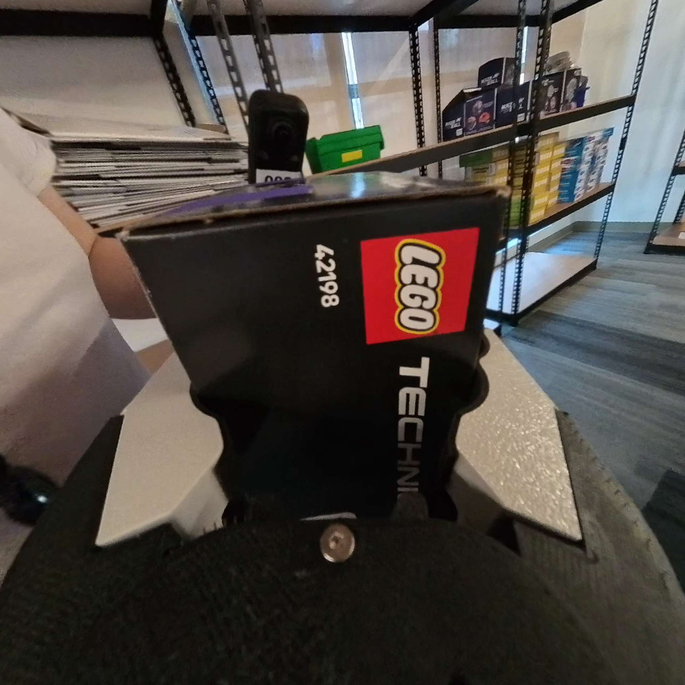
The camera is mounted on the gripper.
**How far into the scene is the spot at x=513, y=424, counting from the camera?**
Maybe 7.7 centimeters.

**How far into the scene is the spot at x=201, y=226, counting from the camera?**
Maybe 6.2 centimeters.

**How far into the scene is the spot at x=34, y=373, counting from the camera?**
Maybe 15.5 centimeters.

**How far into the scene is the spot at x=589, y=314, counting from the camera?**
Maybe 195.7 centimeters.

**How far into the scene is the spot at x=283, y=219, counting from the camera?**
Maybe 6.1 centimeters.

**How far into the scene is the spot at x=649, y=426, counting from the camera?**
Maybe 121.4 centimeters.

